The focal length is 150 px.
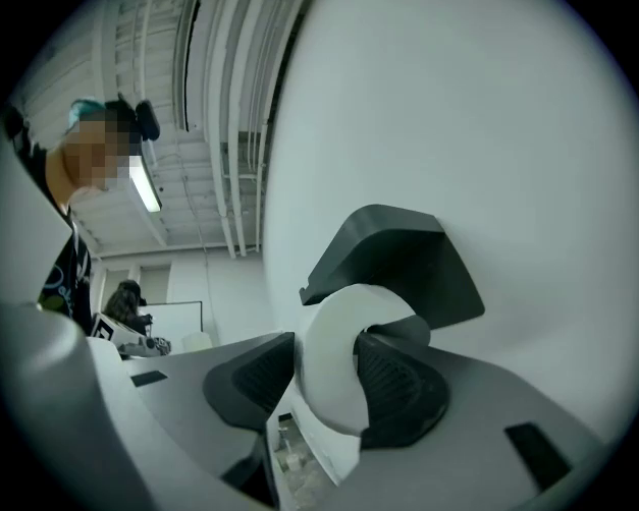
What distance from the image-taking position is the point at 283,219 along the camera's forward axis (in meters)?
0.72

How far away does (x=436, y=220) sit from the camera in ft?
0.39

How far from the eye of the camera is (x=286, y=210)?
65.8 centimetres

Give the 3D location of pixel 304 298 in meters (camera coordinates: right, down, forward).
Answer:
(-0.019, 0.055, 0.191)

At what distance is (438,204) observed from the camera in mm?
118

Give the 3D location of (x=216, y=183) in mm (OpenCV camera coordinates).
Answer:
(-1001, -697, 1263)

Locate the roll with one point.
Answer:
(332, 361)

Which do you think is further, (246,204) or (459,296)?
(246,204)

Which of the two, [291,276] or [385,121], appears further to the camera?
[291,276]

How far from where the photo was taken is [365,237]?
0.286ft

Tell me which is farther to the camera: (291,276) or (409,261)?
(291,276)

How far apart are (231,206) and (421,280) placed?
2007 millimetres

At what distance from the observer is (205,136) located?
942mm

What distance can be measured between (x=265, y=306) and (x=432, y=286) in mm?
2204

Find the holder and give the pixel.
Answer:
(393, 261)

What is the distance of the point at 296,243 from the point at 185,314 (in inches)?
75.16

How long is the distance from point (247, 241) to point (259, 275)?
2.075 feet

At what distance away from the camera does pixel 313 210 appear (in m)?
0.39

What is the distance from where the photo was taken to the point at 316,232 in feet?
1.24
